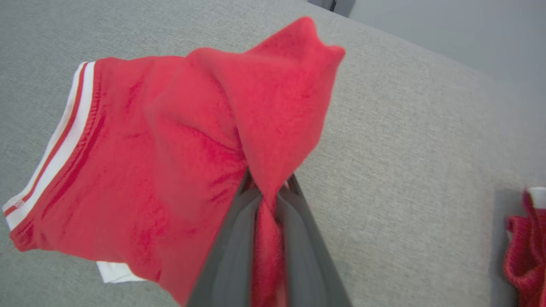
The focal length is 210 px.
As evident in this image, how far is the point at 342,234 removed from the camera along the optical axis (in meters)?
0.16

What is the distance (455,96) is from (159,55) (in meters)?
0.32

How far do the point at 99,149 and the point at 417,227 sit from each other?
10.45 inches

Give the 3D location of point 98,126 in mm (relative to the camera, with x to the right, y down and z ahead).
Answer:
(-138, -19, 162)

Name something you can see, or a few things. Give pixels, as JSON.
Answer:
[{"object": "red cloth", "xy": [524, 238]}, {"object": "red fabric", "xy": [264, 128]}]

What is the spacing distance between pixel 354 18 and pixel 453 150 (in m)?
0.45

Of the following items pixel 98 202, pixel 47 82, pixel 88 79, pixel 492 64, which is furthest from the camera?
pixel 492 64

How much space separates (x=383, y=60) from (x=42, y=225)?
0.35 meters

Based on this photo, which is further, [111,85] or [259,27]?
[259,27]

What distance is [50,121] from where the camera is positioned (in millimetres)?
179

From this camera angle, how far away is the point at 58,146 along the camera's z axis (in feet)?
0.52

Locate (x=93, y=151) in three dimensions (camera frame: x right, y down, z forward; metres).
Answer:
(-0.140, 0.000, 0.160)

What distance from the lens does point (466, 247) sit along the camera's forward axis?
0.17 metres

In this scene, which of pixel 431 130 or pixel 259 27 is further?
pixel 259 27

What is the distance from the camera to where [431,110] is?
0.701 feet

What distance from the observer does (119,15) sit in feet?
0.75

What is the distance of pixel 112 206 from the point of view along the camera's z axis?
0.15 metres

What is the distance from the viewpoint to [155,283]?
147 mm
